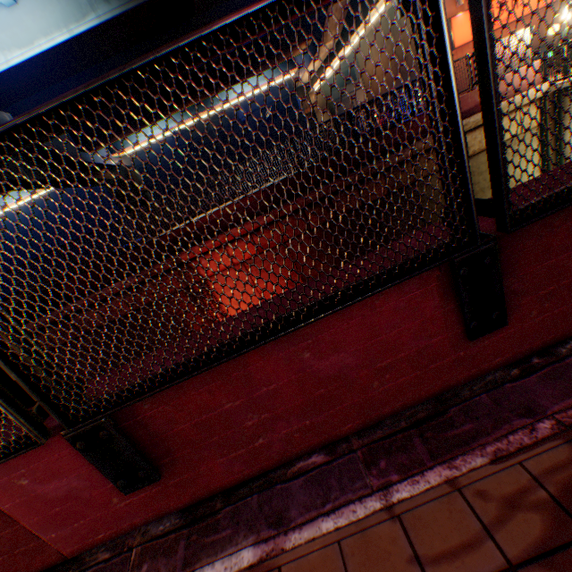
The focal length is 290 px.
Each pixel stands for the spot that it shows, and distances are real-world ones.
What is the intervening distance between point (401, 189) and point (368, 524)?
12.7m

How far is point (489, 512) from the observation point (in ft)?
4.51

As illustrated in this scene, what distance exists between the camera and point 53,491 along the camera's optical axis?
1785 mm

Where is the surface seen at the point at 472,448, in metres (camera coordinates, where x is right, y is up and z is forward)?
(1.07, -0.93, 1.64)

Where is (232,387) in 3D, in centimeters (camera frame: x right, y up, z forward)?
(-32, -60, 170)

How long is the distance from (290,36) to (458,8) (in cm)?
1026

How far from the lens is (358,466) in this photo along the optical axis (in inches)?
69.6

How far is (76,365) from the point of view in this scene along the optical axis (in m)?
12.9

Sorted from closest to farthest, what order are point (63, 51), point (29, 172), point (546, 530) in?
point (546, 530) → point (63, 51) → point (29, 172)

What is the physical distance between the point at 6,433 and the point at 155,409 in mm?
1122

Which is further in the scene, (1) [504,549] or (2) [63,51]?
(2) [63,51]

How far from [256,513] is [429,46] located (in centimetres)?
252

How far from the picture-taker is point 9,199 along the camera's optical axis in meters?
24.9

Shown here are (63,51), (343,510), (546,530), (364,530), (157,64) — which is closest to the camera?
(157,64)

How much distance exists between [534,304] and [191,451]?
2.36 m

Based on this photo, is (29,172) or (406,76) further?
(406,76)

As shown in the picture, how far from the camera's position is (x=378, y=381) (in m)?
1.84

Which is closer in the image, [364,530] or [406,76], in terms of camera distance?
[364,530]

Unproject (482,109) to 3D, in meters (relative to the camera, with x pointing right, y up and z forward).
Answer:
(0.82, 0.73, 1.19)

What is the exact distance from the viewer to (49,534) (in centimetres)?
191

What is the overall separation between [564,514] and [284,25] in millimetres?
2295

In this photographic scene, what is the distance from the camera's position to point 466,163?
1.20m

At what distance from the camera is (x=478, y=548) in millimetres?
1286
